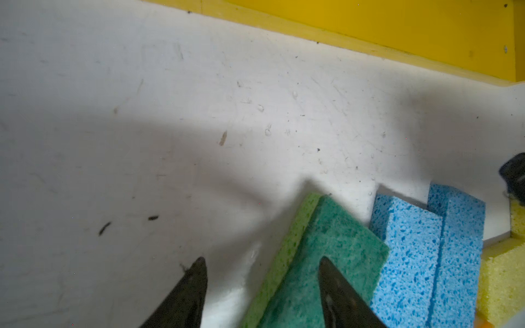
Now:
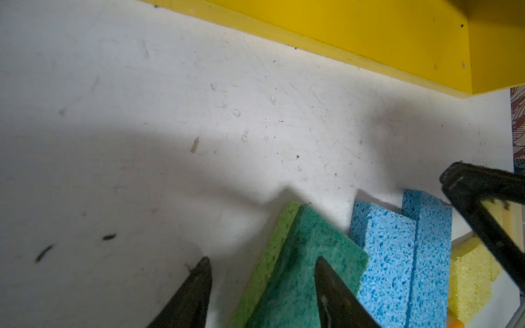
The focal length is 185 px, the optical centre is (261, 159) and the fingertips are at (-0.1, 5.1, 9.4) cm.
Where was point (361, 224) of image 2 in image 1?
[382, 217]
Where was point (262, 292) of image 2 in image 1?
[284, 274]
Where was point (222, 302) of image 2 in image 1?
[248, 280]
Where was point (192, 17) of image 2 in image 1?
[221, 20]
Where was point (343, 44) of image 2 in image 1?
[366, 36]
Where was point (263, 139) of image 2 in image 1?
[285, 132]
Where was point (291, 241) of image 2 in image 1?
[311, 229]
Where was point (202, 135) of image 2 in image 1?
[229, 130]
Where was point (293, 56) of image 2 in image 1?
[315, 51]
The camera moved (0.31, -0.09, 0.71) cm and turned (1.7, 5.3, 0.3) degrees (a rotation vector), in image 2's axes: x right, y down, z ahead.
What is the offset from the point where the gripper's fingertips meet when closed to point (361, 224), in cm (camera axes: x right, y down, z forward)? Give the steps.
In image 1: (382, 217)
Lens distortion: small
With the camera's turn undone = (382, 217) rotated by (-1.7, -5.3, -0.3) degrees = (360, 219)
Shift in y = 219 - 224 = -5 px, too small to triangulate
Depth by eye ≈ 14.8 cm
Right of the camera ≈ 8.1 cm
Down from the camera ≈ 4.8 cm
Offset = (right, down, depth) - fingertips = (8.1, 4.8, 14.8) - (-0.1, 5.1, 9.4) = (8.2, -0.3, 5.4) cm
Between the fingers? no
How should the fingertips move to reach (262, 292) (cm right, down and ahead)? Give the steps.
In image 1: (284, 274)
Lens distortion: small
With the camera's turn undone = (284, 274) rotated by (-1.7, -5.3, -0.3) degrees = (268, 281)
Shift in y = 281 - 292 = -11 px
Pixels from centre = 281 - 159 = 122 px
Depth = (focal length × move down - pixels from centre × move ahead) / shift = (185 × (-0.09) - 122 × 0.71) / (-11) = (-16.65 - 86.62) / (-11) = -103.27 / (-11) = 9.4 cm
Right of the camera ≈ 0.1 cm
Down from the camera ≈ 6.3 cm
Offset = (right, down, depth) - fingertips = (0.1, 6.3, 9.4) - (-0.1, 5.1, 9.4) = (0.2, 1.2, 0.0) cm
Between the fingers? maybe
